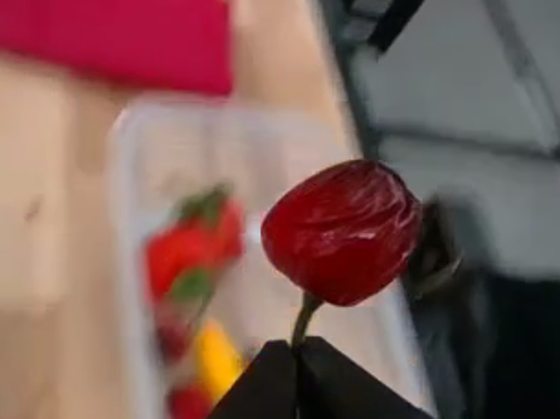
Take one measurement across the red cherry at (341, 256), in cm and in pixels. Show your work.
True size ≈ 2.5 cm
Endpoints: (290, 189), (371, 296)
Size in pixels = √((371 − 290)² + (296 − 189)²) = 134 px
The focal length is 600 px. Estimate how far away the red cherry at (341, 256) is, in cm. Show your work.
Depth = focal length × true size / size in pixels = 600 × 2.5 / 134 = 11.2 cm
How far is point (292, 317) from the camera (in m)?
0.31
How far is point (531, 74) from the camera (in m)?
2.37
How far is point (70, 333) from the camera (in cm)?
26.5
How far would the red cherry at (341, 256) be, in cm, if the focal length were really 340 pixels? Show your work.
Depth = focal length × true size / size in pixels = 340 × 2.5 / 134 = 6.3 cm
